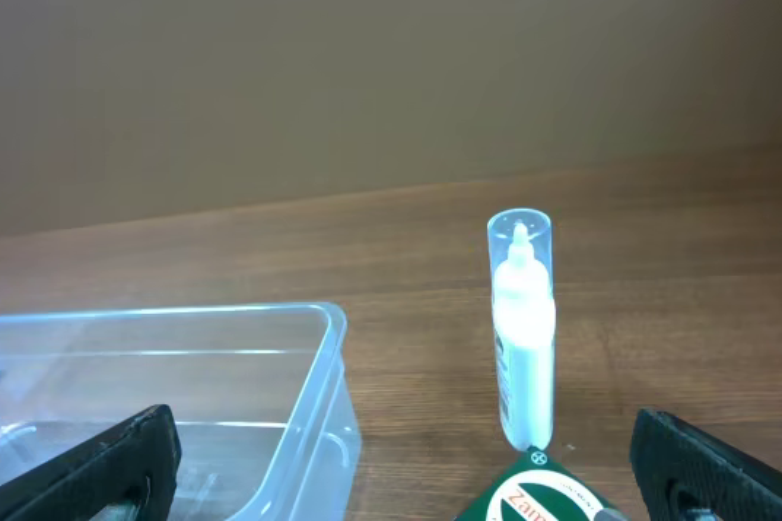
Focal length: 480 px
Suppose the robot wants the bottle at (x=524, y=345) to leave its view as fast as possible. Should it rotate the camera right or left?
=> left
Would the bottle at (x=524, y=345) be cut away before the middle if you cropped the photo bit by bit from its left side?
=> no
